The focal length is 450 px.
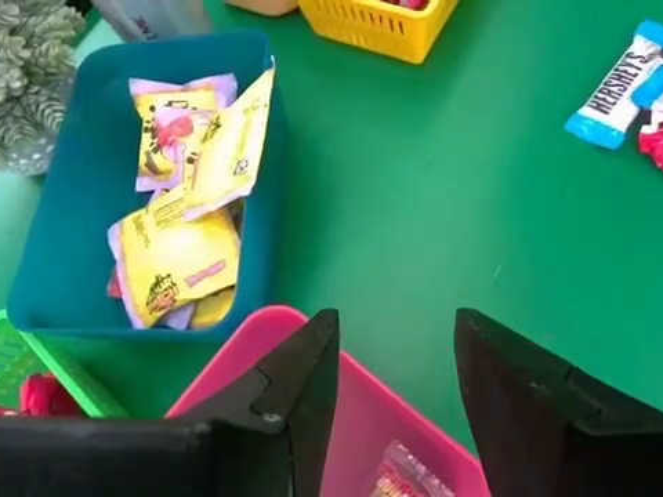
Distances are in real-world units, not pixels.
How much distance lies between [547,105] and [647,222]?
9.6 cm

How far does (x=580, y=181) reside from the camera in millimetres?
265

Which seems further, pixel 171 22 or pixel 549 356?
pixel 171 22

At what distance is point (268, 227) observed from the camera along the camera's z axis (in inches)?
10.38

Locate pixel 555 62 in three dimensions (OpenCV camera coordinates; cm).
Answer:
(15.1, -12.5, 29.8)

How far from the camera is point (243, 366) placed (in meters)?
0.21

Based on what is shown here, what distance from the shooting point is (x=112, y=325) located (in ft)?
0.92

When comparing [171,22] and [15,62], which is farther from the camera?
[171,22]

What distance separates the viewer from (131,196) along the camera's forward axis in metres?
0.32

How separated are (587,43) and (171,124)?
0.928 ft

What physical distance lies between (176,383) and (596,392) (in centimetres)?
24.9

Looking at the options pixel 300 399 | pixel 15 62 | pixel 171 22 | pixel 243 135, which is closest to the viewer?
pixel 300 399

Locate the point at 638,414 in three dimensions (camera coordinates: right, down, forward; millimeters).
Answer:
(40, 22, 57)

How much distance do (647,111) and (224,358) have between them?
278 millimetres

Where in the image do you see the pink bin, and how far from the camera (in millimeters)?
(350, 435), 233 millimeters

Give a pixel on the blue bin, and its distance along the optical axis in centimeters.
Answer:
(80, 240), 27.3 centimeters

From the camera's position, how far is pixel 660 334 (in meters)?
0.23

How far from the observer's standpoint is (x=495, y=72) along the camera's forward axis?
30.5 centimetres

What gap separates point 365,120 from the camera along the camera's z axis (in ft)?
1.02
